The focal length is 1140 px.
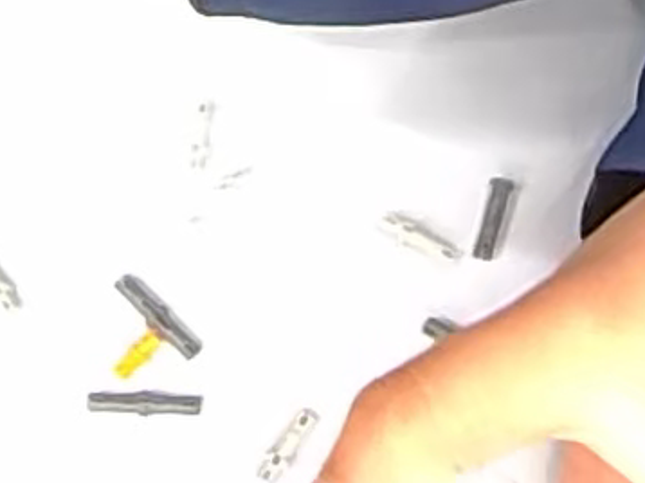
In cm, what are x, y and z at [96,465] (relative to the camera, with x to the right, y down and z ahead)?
(-4.9, 4.9, 24.4)

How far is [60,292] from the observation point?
25.6cm

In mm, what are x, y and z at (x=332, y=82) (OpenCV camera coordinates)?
(2, -38, 279)

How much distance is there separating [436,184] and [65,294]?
0.089m

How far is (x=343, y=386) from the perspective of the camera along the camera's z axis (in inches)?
9.95

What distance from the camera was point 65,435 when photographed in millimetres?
246

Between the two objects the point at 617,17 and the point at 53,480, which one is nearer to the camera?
the point at 53,480

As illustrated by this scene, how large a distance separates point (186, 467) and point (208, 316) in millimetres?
35

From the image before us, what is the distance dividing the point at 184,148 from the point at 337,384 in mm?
66

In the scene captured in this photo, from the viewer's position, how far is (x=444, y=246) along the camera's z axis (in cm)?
26.3

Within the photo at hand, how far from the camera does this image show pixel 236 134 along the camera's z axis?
27.2 cm

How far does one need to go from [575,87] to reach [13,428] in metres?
0.153

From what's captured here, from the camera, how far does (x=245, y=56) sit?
10.95 inches

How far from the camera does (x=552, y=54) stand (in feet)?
0.927

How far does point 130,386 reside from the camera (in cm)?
25.0

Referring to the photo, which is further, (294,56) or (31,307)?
(294,56)

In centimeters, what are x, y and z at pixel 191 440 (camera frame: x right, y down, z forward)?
(-2.9, 4.4, 24.7)

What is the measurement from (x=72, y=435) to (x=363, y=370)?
6.6cm

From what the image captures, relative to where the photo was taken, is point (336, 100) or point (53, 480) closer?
point (53, 480)

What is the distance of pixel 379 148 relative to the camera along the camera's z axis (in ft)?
0.898
